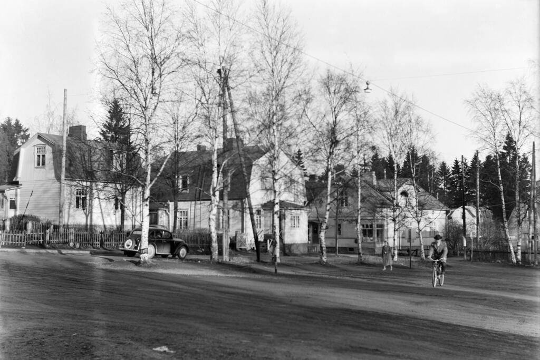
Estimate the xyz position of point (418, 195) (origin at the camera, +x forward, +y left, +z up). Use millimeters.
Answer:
(48938, -12938, -1328)

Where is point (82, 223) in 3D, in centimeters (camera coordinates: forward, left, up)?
(4466, 1490, -347)

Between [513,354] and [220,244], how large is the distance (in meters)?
33.9

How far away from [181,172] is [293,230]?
38.2ft

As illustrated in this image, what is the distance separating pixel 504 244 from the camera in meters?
58.0

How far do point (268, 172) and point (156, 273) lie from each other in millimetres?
13671

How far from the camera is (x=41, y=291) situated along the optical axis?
14.3 meters

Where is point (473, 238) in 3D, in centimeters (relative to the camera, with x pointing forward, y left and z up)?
(6175, -2234, -641)

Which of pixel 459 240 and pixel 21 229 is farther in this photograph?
pixel 459 240

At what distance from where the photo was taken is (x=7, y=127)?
78.4 meters

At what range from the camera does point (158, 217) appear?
51.0 metres

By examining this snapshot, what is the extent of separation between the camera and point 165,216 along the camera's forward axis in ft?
167

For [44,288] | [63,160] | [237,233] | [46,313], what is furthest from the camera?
[237,233]

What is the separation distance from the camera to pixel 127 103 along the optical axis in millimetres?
23922

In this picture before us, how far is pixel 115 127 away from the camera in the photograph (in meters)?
25.6

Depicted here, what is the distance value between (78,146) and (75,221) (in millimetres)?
15110

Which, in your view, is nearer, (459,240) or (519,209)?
(519,209)

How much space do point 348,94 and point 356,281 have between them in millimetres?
13249

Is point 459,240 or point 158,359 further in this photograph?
point 459,240

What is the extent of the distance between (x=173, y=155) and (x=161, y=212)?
13203mm

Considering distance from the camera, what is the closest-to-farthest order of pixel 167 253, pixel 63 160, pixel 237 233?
1. pixel 167 253
2. pixel 63 160
3. pixel 237 233

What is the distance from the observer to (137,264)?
78.8ft

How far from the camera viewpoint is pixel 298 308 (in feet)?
44.1
